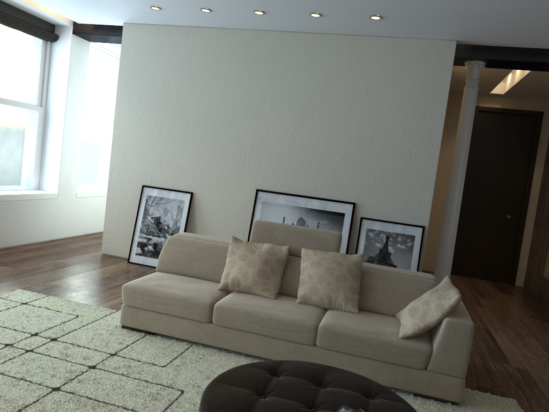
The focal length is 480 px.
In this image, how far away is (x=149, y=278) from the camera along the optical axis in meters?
3.91

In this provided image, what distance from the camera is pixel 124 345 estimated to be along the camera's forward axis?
11.3 ft

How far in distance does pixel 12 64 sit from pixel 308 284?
499 centimetres

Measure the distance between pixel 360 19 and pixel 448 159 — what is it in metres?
3.86

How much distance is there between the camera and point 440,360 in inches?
123

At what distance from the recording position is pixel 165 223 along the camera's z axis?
5924 mm

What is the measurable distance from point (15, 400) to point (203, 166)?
12.1 ft

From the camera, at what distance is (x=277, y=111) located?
5583mm

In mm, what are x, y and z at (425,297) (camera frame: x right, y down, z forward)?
(1070, 646, 3359)

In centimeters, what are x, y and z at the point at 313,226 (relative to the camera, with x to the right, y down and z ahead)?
(45, 23, 546)

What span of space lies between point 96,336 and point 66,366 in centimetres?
53

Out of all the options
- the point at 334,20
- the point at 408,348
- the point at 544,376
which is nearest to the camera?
the point at 408,348

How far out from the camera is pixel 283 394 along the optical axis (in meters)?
2.28

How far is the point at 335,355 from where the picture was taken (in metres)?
3.30

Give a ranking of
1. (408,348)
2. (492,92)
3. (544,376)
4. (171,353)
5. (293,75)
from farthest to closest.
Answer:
(492,92) > (293,75) > (544,376) > (171,353) > (408,348)

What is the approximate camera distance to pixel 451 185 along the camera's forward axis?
218 inches

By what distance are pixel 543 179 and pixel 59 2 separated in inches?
285

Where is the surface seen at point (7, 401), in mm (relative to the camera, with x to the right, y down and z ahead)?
(-1414, 1036, 2520)

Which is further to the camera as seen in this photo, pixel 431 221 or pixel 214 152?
pixel 431 221

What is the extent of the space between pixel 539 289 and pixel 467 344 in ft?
15.0

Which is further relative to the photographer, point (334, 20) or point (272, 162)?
point (272, 162)

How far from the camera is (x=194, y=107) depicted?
5.85 meters

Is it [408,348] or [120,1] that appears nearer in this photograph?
[408,348]
